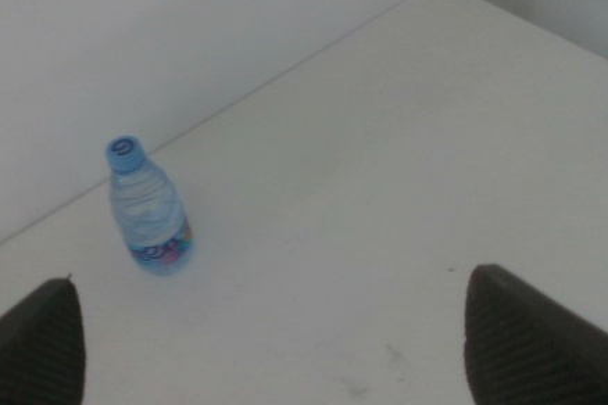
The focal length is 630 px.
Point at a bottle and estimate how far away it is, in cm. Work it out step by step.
Location: (146, 203)
Endpoints: (115, 217), (176, 192)
Apparent size = √((176 − 115)² + (217 − 192)²) = 66 px
True size ≈ 6.0 cm
Distance = focal length × true size / apparent size = 630 × 6.0 / 66 = 57.3 cm
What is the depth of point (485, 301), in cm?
10.9
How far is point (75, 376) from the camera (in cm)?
11.2
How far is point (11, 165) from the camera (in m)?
0.650
